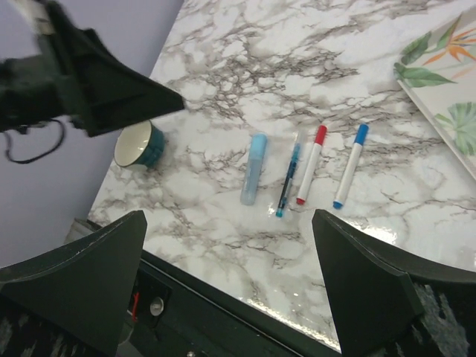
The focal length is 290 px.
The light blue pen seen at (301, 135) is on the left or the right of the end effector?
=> For the light blue pen seen at (301, 135), it's right.
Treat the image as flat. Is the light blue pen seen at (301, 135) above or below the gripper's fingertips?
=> In the image, the light blue pen seen at (301, 135) is above the gripper's fingertips.
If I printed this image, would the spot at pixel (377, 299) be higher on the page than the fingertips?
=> No.
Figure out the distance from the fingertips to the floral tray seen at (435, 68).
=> 386 millimeters in a straight line.
